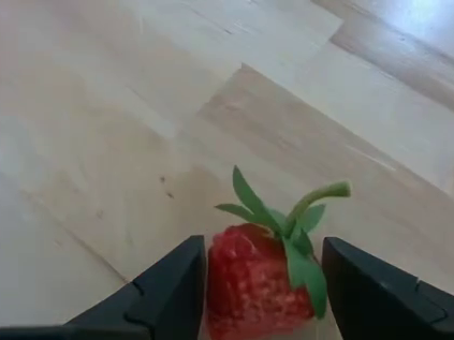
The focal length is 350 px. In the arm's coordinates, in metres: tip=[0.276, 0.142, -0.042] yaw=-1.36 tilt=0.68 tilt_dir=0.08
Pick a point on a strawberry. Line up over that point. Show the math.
Strawberry: pixel (266, 295)
Where the gripper would land: (272, 248)
Error right in the picture ≈ -0.004 m
Error up in the picture ≈ -0.014 m
Picture right, in the arm's axes = (cos(yaw), sin(yaw)) = (cos(-1.36), sin(-1.36)) = (0.209, -0.978)
Picture up, in the arm's axes = (-sin(yaw), cos(yaw)) = (0.978, 0.209)
Move = error right × picture right + error up × picture up = -0.004 × (0.209, -0.978) + (-0.014) × (0.978, 0.209) = (-0.015, 0.001) m
Goal = tip + move = (0.276, 0.142) + (-0.015, 0.001) = (0.261, 0.143) m
Distance to move = √((-0.015)² + 0.001²) = 0.015 m
Lined up already (within 0.02 m)? 0.015 < 0.02, so yes
